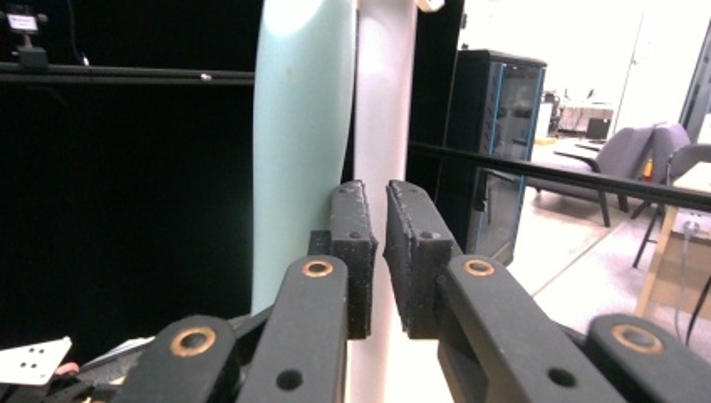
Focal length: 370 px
Q: For this image, determine the depth of the point at (651, 130). In meters, please. Leave out the unit.
A: 2.79
Q: What depth would a depth sensor at the camera report for the point at (604, 111) in meters? Leave out the unit.
A: 4.00
Q: What is the depth value of the point at (686, 31) in meters? Leave out the unit.
A: 3.42
Q: Which of the point at (151, 145) or the point at (460, 215) is the shorter distance from the camera?
A: point at (151, 145)
Q: How far is the point at (651, 130) located from the point at (460, 215) in meters? Leave out the unit.
A: 2.30
Q: Along the viewing direction, how far away is the point at (564, 155) in meters? Leave out the unit.
A: 2.93
Q: what is distance of the point at (89, 101) to the camera
In meters, please. Leave out the unit.
A: 0.91
